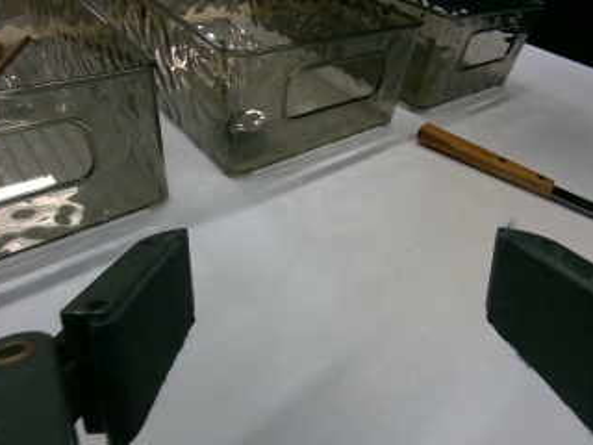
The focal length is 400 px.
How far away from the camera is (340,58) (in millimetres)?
236

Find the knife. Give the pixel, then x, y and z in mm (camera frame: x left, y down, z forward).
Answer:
(510, 171), at (-147, -35, 270)

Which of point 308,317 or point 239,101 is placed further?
point 239,101

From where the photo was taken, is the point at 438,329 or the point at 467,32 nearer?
the point at 438,329

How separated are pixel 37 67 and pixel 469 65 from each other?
0.355 meters

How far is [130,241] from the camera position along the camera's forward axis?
202 millimetres

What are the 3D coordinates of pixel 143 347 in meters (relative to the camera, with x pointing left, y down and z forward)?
(0.027, 0.022, 0.072)

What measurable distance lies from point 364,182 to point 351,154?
3.1 cm

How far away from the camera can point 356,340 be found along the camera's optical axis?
0.568ft

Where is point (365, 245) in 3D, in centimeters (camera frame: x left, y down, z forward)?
(-3.8, 1.3, 21.6)

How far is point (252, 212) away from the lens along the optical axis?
227 millimetres

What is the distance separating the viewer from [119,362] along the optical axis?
0.065 metres

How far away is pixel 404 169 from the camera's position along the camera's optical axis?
0.901 feet

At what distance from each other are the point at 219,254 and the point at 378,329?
8.5cm

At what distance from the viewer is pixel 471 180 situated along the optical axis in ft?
0.897

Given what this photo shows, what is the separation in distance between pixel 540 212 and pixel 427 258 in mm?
101

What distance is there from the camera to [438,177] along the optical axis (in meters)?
0.273

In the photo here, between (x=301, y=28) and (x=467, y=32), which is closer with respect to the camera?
(x=467, y=32)
